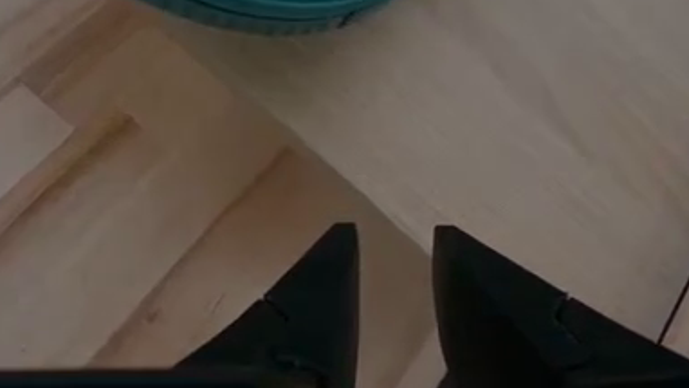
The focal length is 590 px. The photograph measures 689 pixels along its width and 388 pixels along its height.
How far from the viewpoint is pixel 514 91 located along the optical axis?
0.761ft

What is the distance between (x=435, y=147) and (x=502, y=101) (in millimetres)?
36

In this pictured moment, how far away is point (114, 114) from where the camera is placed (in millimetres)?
335

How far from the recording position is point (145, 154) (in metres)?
0.335

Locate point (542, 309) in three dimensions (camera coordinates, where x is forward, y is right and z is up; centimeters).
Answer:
(7.3, 2.4, -1.4)

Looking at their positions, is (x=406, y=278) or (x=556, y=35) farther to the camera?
(x=406, y=278)

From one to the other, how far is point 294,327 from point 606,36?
235 millimetres

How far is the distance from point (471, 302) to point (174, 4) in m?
0.095

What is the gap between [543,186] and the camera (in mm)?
223

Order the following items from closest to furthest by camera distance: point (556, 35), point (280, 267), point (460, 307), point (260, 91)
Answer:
1. point (460, 307)
2. point (260, 91)
3. point (556, 35)
4. point (280, 267)

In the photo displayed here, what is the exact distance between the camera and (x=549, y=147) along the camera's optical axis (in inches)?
9.00

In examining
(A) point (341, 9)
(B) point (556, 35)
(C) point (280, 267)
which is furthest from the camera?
(C) point (280, 267)

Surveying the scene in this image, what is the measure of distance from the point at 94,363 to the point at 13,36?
191mm

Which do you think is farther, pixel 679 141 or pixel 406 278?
pixel 406 278

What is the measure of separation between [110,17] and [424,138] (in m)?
0.234

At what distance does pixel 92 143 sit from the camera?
32.9 centimetres

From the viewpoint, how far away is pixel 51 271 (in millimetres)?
307

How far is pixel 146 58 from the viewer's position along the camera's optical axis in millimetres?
349

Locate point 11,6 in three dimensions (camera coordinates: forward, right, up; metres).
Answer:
(0.335, -0.196, 0.111)

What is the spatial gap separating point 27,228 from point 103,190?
1.66 inches

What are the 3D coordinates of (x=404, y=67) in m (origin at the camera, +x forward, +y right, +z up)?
(0.224, 0.023, 0.049)

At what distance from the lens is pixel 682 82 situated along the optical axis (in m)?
0.255

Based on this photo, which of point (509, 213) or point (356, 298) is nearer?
point (356, 298)
